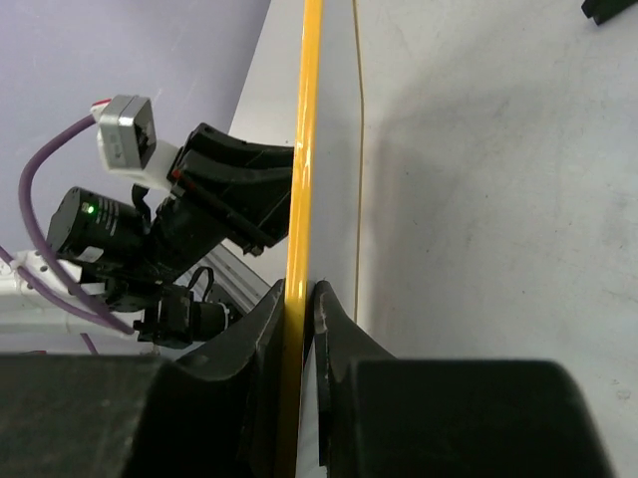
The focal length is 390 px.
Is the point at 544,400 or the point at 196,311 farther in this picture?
the point at 196,311

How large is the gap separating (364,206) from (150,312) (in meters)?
0.318

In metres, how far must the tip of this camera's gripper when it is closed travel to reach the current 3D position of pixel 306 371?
0.043

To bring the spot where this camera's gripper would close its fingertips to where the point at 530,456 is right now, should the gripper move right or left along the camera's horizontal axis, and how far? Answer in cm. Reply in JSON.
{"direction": "right", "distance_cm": 2.3}

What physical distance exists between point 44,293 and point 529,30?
1.666 feet

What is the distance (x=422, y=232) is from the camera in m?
0.376

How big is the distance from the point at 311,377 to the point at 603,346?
228mm

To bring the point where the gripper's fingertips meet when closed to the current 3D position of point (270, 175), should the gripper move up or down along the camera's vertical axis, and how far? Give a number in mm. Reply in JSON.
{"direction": "up", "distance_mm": 71}

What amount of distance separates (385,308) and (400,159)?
0.158 m

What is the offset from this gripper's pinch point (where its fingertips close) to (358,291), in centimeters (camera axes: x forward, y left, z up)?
(27.7, -4.9, -3.4)

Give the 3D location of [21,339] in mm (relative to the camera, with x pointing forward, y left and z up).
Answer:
(708, 546, -173)

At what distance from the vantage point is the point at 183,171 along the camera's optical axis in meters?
0.288

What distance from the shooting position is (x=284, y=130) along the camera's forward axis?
0.629 metres

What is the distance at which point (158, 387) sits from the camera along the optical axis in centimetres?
3.5

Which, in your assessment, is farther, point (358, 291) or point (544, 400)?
point (358, 291)

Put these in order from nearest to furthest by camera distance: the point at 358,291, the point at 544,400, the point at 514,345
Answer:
the point at 544,400, the point at 514,345, the point at 358,291

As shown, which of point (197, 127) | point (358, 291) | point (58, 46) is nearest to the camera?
point (197, 127)

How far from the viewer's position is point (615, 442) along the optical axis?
232mm

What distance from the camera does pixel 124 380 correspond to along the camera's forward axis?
3.4cm

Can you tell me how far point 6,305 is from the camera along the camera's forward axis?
41.2 cm

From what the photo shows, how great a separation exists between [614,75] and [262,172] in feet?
0.863

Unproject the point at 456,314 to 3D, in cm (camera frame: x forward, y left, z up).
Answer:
(33.1, -11.6, -5.9)

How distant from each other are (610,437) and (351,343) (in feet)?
0.797

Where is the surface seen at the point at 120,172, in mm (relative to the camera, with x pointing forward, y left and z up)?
(288, 148, 54)

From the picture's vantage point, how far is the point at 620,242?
0.250m

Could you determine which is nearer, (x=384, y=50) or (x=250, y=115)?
(x=384, y=50)

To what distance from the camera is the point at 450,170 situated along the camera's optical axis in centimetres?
36.5
